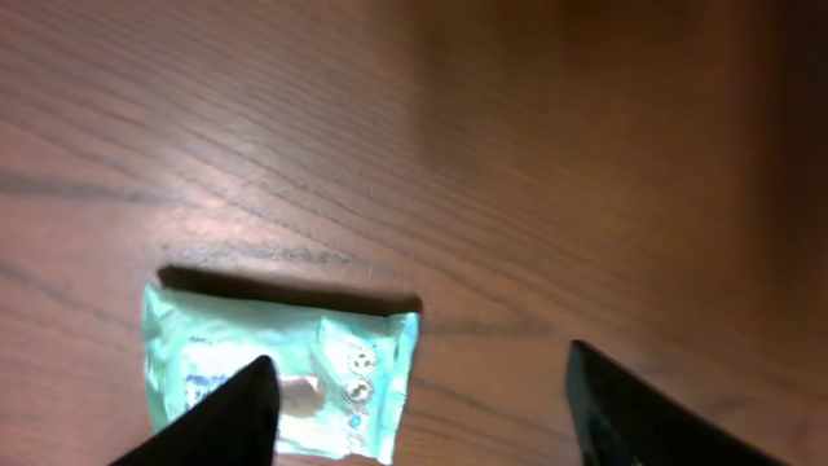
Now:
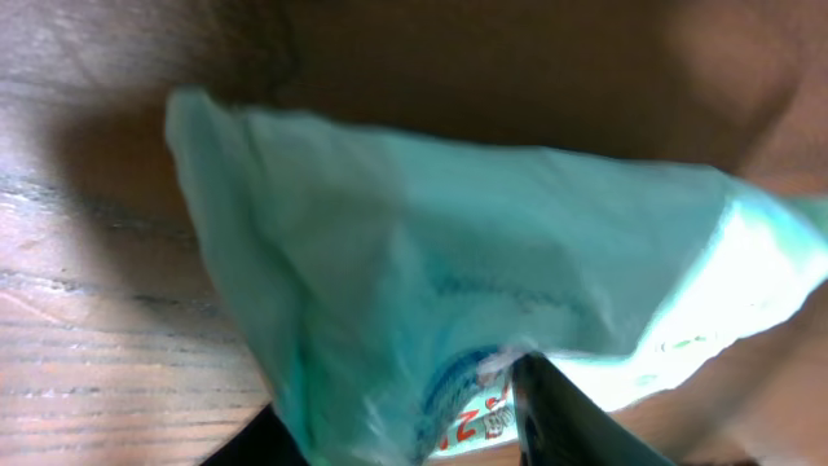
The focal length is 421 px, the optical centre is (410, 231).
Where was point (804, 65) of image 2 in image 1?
[417, 283]
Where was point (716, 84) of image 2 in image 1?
[365, 291]
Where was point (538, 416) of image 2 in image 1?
on the gripper
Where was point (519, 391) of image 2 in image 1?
on the gripper
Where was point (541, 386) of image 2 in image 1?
on the gripper
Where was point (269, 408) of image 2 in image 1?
on the gripper
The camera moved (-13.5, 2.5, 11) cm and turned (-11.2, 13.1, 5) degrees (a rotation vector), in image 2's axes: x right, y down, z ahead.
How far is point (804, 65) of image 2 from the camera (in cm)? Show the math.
Same point in image 1: (417, 283)
Lens distortion: small
Corrected for the turn = (417, 283) rotated by (11.2, -13.1, -5) degrees = (320, 204)
Shift in x = 320 - 804 = -484 px
Pixels from centre = 320 - 410 = -90 px
Depth = (focal length * move right - pixels from centre * move ahead) / shift = (421 * (-13.5) - (-90) * 11) / (-484) = (-5683.5 - (-990)) / (-484) = -4693.5 / (-484) = 9.7 cm
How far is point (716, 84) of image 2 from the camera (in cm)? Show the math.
Same point in image 1: (365, 291)
Lens distortion: small
Corrected for the turn = (365, 291) rotated by (11.2, -13.1, -5) degrees = (266, 217)
Shift in x = 266 - 716 = -450 px
Pixels from centre = 266 - 410 = -144 px
Depth = (focal length * move right - pixels from centre * move ahead) / shift = (421 * (-13.5) - (-144) * 11) / (-450) = (-5683.5 - (-1584)) / (-450) = -4099.5 / (-450) = 9.1 cm
